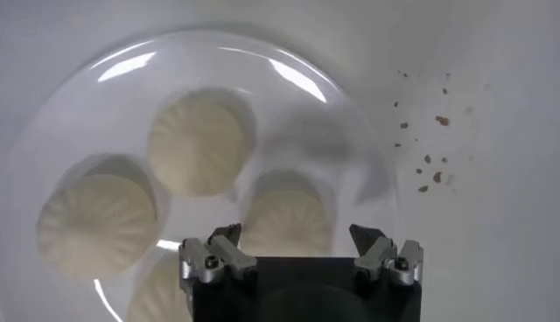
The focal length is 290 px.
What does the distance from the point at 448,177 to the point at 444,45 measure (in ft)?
0.438

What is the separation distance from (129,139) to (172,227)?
3.31 inches

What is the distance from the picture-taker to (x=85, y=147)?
23.4 centimetres

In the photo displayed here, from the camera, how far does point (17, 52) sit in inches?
9.55

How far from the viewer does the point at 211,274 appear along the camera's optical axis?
141 millimetres

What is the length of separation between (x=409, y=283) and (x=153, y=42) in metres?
0.250

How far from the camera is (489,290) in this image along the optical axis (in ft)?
0.928

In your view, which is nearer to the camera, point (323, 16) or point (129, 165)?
point (129, 165)

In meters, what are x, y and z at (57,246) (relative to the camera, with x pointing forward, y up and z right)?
(0.200, -0.059, -0.159)

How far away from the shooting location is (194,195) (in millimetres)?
242

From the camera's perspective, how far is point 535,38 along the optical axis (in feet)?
0.984

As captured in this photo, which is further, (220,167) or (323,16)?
(323,16)

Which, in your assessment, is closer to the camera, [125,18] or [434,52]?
[125,18]

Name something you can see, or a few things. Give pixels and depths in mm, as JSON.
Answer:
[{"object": "plate", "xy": [262, 80], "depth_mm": 253}]

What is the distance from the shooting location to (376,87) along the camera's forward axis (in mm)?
278

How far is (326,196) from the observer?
26.4 cm

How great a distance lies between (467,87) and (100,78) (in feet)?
1.117

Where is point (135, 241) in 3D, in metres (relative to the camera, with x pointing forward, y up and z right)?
(0.216, -0.060, -0.112)
